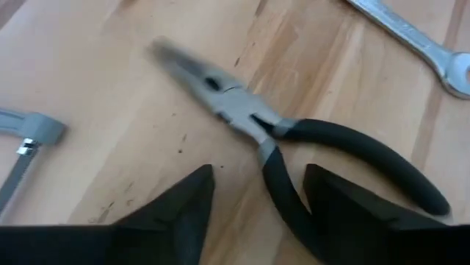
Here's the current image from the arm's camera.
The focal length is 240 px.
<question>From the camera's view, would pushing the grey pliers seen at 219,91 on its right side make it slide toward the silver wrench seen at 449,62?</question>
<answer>no</answer>
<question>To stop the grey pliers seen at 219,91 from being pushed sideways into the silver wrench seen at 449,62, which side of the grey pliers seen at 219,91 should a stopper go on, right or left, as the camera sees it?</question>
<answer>right</answer>
